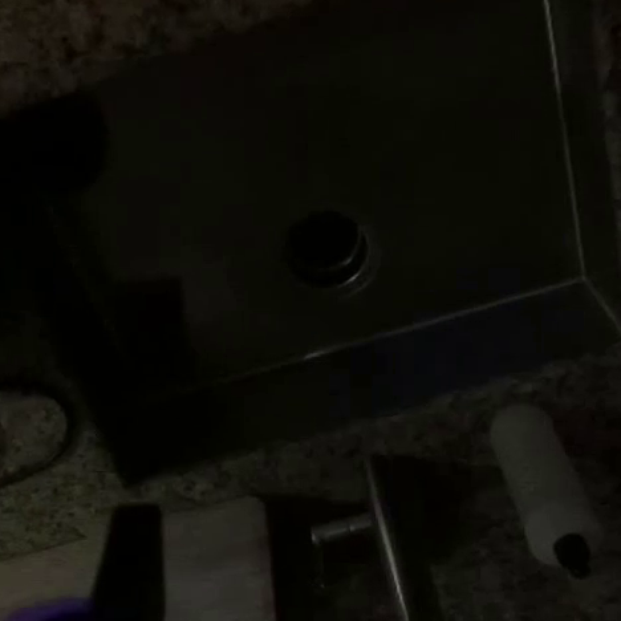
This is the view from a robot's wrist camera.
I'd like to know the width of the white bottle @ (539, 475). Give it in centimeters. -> 6.5 centimeters
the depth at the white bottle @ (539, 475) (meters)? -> It's roughly 0.909 meters from the lens.
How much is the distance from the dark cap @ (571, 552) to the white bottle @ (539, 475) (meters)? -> roughly 0.091 meters
